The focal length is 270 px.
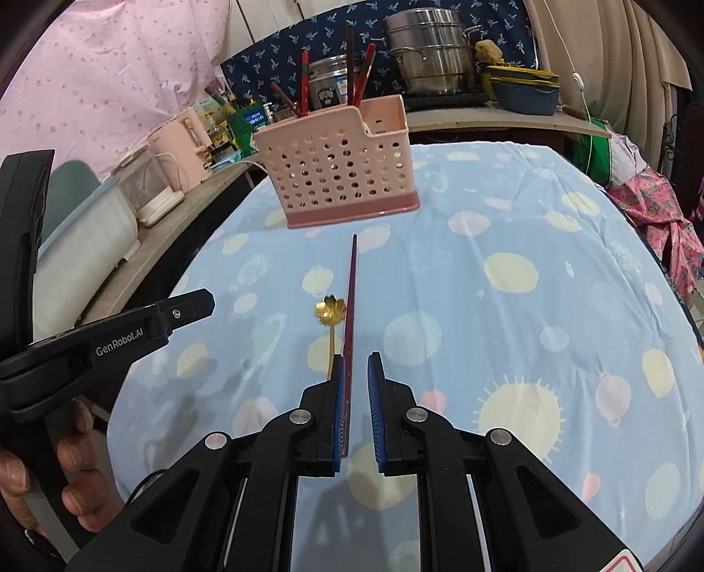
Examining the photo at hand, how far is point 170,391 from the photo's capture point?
0.744 feet

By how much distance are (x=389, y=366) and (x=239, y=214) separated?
40.7 centimetres

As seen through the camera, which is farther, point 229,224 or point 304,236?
point 229,224

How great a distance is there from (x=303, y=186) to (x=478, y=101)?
72.0cm

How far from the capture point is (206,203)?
52.3 centimetres

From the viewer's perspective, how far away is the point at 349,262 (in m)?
0.286

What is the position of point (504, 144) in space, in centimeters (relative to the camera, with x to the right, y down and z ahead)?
(31.0, -31.2, 43.7)

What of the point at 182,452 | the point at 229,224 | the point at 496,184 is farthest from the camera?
the point at 229,224

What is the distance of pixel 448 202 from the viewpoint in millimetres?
318

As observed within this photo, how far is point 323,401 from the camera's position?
0.290ft

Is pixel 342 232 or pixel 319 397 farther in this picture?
pixel 342 232

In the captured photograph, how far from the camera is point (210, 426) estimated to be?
191 mm

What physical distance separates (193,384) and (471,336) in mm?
256

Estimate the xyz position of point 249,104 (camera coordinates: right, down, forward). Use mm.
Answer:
(-451, -828, 905)

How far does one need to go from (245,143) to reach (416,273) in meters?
0.752

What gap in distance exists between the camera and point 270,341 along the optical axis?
24.0cm

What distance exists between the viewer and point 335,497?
0.138 metres
